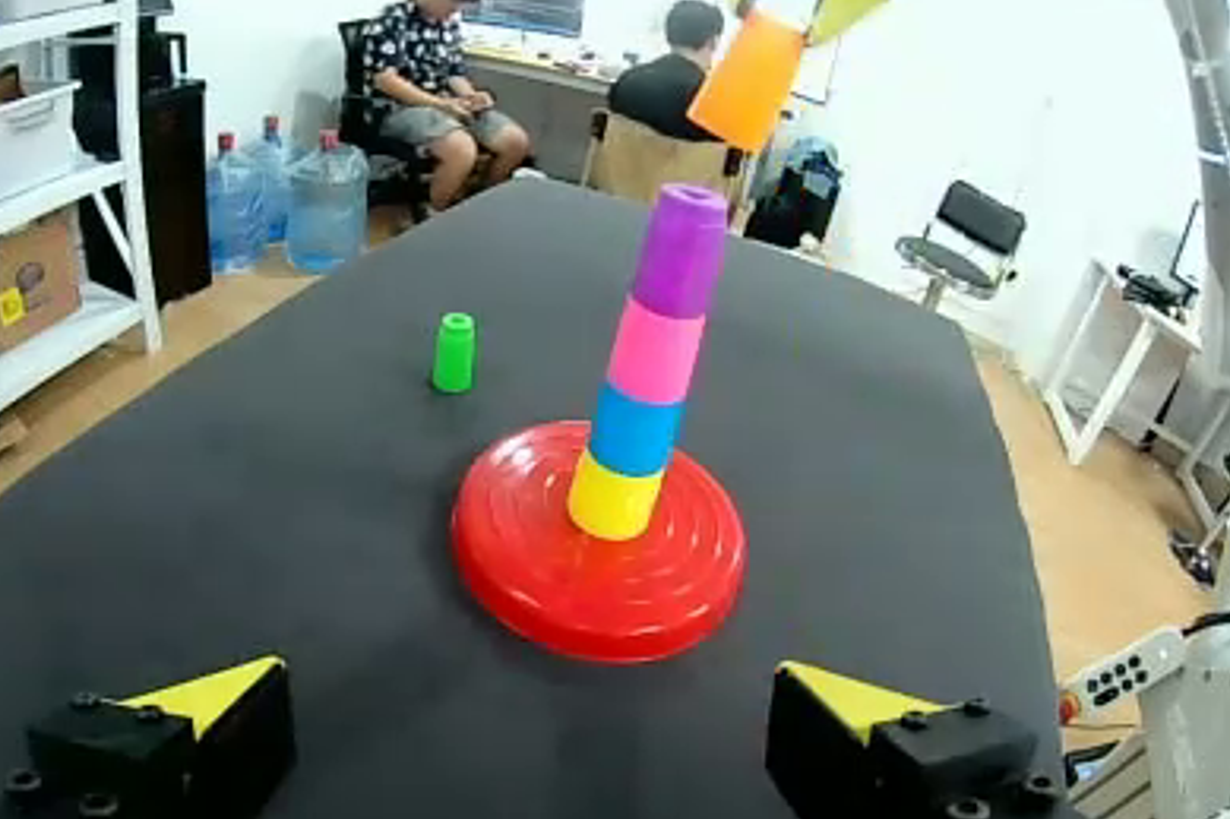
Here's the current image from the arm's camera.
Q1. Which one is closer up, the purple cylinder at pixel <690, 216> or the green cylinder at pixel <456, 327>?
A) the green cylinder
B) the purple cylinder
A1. B

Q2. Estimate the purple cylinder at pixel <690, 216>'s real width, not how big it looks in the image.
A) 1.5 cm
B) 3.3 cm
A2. B

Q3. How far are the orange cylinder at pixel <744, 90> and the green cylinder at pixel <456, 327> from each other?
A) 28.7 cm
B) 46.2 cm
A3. A

